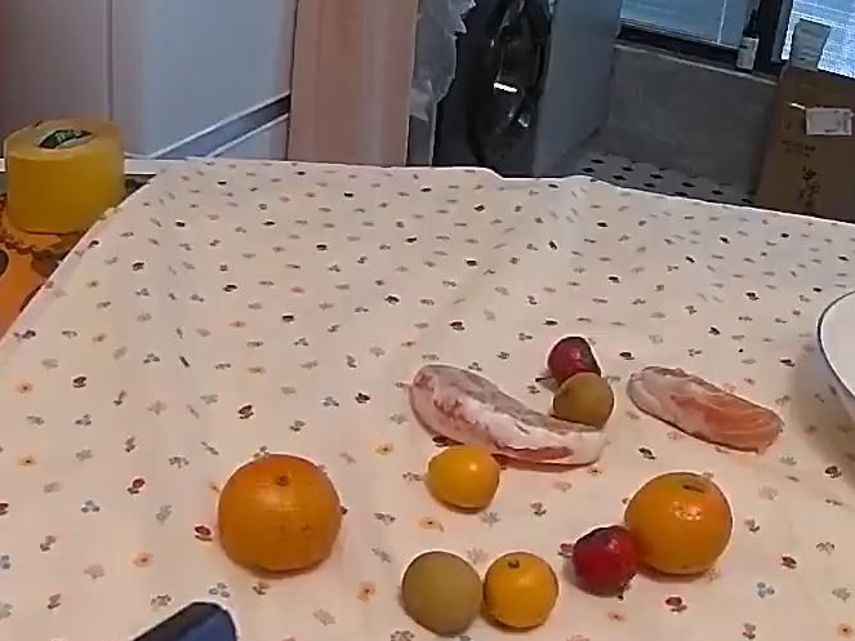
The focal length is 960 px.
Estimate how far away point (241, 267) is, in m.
0.51
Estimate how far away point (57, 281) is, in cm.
45.7
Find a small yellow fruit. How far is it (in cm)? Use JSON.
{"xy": [462, 479], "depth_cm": 36.5}
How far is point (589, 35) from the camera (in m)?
2.61
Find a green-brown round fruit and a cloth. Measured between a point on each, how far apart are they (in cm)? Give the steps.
Green-brown round fruit: pixel (440, 590), depth ≈ 30.9 cm
Cloth: pixel (240, 310), depth ≈ 47.6 cm
Offset in the image plane ≈ 16.4 cm
Depth offset = 47.6 - 30.9 = 16.7 cm
Distance = sqrt(offset in the image plane^2 + depth offset^2) = sqrt(16.4^2 + 16.7^2) = 23.4 cm
